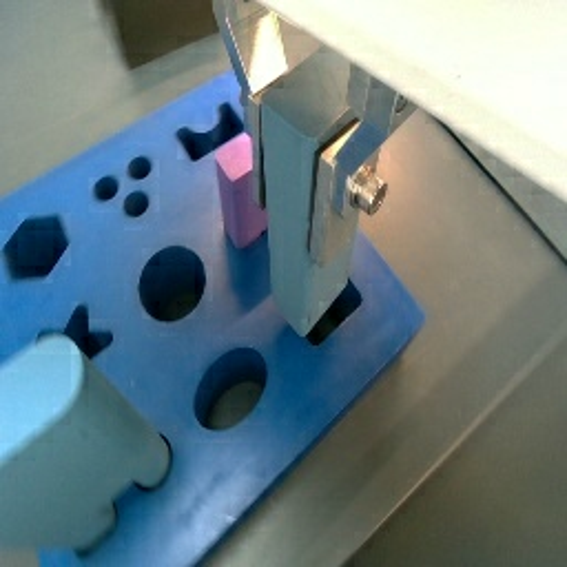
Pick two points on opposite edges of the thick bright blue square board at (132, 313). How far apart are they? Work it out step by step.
True size: about 23.4 cm
Edges: (27, 186), (272, 483)
Size in the image = sqrt((272 - 27)^2 + (483 - 186)^2) = 385 px
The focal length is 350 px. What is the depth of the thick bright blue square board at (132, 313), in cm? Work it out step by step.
Depth = focal length * true size / size in the image = 350 * 23.4 / 385 = 21.3 cm
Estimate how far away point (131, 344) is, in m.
0.208
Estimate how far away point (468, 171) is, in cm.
33.6
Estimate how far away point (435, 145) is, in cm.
34.9
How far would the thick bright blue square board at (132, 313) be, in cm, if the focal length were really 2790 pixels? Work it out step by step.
Depth = focal length * true size / size in the image = 2790 * 23.4 / 385 = 169.6 cm
